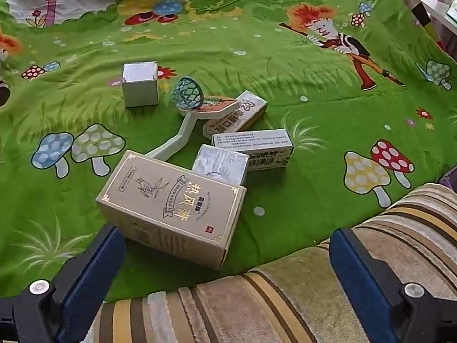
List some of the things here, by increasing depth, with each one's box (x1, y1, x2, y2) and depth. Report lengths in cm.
- beige cardboard box: [97, 150, 246, 270]; 19.0 cm
- small white box: [192, 144, 249, 185]; 22.6 cm
- small white box: [212, 129, 294, 172]; 25.8 cm
- small white box: [121, 62, 158, 108]; 30.0 cm
- small white box: [202, 91, 267, 139]; 31.7 cm

